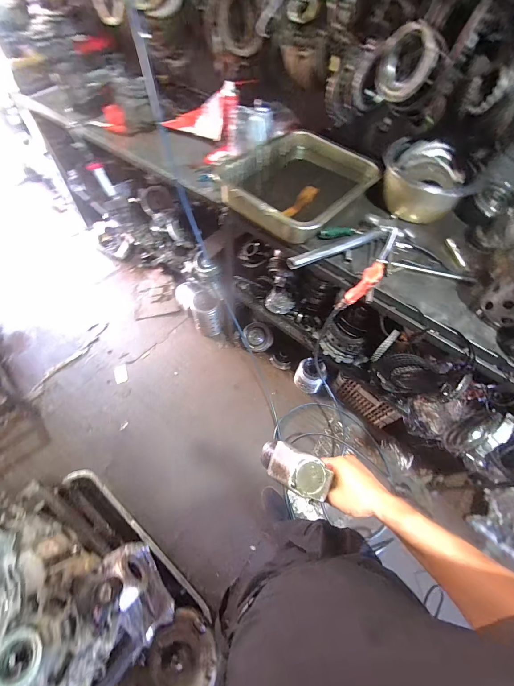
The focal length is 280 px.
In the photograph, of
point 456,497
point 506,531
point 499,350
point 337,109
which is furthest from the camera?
point 456,497

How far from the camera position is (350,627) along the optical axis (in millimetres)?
274

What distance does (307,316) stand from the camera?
116.2 cm

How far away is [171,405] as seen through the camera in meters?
1.478

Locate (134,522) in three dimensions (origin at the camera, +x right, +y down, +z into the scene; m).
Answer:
(-0.515, 0.753, 1.198)

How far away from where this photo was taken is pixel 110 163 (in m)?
1.446

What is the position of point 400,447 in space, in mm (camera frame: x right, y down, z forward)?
(701, 511, 1392)

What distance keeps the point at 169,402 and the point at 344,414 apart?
919 millimetres

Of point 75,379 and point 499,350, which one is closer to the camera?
point 499,350

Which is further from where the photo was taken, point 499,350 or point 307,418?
point 307,418

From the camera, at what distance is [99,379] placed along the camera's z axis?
61.60 inches

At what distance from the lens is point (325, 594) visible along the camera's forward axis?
1.177ft

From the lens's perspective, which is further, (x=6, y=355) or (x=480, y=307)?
(x=6, y=355)

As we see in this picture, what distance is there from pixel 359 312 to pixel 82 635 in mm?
1116

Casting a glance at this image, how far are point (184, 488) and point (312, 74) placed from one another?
1691 millimetres

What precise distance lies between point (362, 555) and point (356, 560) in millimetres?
25

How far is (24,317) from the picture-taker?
5.985 ft

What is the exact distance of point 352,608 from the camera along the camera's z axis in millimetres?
310

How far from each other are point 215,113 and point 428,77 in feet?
2.730

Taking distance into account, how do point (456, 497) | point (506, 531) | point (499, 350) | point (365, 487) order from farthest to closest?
point (456, 497), point (506, 531), point (499, 350), point (365, 487)

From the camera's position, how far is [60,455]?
1.408 meters

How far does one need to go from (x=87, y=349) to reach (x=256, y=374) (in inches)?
38.54

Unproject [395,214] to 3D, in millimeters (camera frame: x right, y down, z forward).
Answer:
(467, -433, 961)
